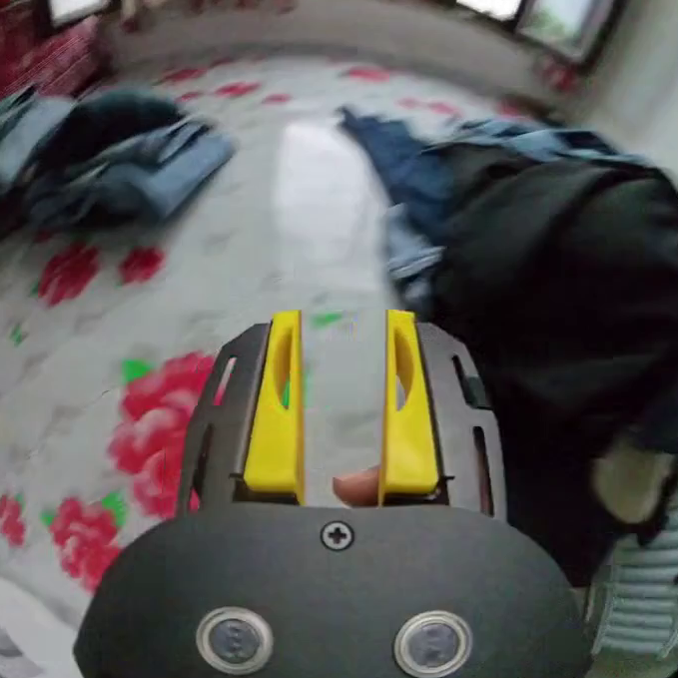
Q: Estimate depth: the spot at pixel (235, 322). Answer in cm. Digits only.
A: 33.4
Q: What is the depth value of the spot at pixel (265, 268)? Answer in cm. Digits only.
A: 37.2
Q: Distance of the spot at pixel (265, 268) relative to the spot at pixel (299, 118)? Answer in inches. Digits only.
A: 19.7
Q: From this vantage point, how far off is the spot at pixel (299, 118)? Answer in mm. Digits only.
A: 573
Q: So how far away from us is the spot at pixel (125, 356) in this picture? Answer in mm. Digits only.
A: 294
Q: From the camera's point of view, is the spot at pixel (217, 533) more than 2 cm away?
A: yes
